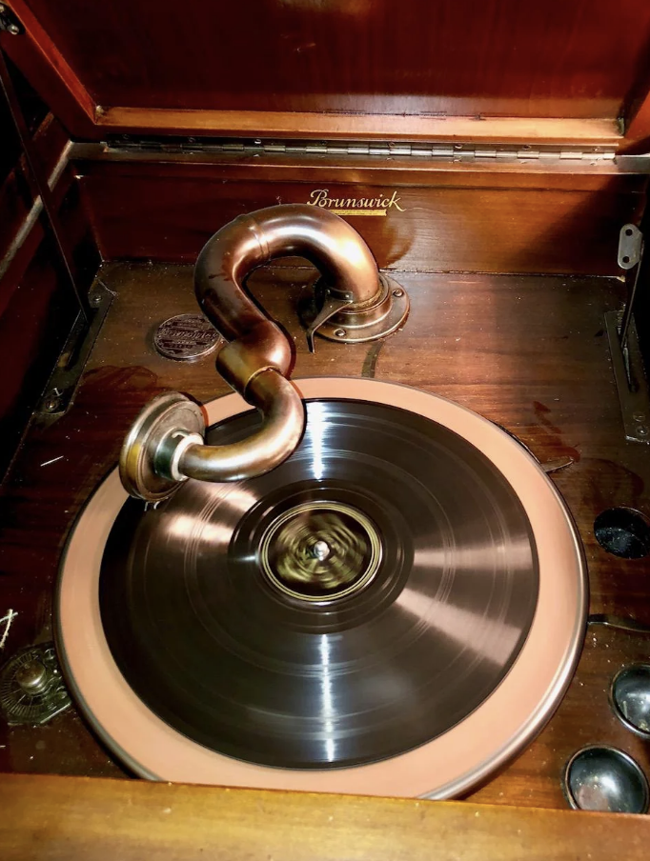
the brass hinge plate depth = 79.5 cm.
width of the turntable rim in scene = 28.7 cm.
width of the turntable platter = 30.1 cm.
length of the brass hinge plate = 34.9 cm.
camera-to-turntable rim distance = 59.3 cm.
